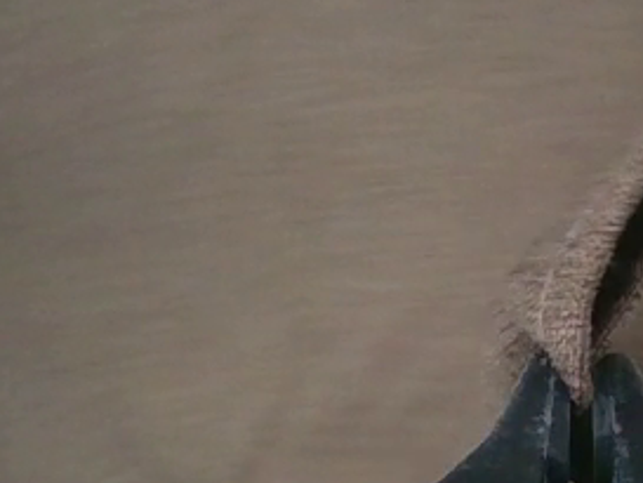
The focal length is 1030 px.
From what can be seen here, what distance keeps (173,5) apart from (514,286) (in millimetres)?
140

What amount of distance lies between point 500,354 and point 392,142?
0.229 feet

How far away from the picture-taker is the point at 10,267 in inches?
15.65

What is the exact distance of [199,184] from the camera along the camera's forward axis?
34.7cm

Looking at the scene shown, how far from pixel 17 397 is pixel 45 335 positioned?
1.20 inches

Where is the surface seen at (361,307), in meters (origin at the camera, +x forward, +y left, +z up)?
(0.319, -0.013, -0.020)

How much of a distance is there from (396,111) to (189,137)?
7.4 cm

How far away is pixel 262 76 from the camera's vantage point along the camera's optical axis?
328 mm

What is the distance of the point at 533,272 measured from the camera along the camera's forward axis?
0.287 meters

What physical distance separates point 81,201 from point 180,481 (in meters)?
0.100

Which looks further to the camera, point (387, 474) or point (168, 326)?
point (168, 326)

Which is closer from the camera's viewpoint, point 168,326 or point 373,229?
point 373,229

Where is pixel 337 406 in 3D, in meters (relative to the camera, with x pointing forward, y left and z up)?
(0.329, -0.006, -0.052)

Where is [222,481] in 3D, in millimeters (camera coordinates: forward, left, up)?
(359, 31, -80)

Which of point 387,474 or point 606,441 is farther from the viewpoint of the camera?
point 387,474

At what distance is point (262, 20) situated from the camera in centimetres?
32.5

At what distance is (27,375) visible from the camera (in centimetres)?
40.4

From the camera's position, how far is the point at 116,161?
0.363m

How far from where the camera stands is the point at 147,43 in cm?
34.9

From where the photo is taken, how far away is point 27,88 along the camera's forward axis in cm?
37.8

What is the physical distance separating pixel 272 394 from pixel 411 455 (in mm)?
51

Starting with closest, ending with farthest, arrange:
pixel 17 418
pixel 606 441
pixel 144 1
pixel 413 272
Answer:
pixel 606 441 → pixel 413 272 → pixel 144 1 → pixel 17 418

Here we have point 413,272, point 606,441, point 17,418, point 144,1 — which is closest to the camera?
point 606,441
